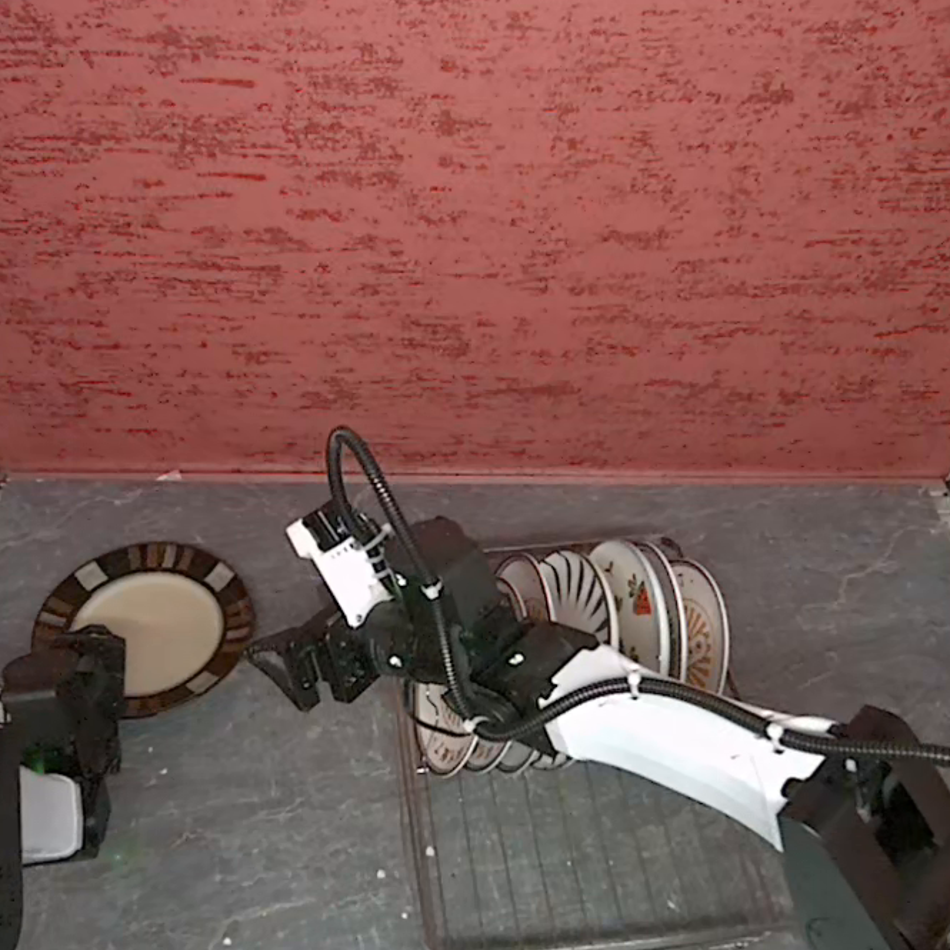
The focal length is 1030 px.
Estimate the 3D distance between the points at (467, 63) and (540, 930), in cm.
75.2
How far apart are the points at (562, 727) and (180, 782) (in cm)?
47.8
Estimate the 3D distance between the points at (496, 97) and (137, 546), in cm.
59.7
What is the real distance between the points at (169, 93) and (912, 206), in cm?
71.1
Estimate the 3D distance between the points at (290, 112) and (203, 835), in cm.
65.9
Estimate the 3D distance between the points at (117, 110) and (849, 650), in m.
0.898
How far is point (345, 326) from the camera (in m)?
1.108
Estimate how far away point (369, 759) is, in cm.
100.1
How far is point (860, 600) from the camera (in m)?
1.147
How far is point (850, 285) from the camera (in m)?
1.075
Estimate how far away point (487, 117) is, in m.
0.929
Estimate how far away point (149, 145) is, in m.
0.956
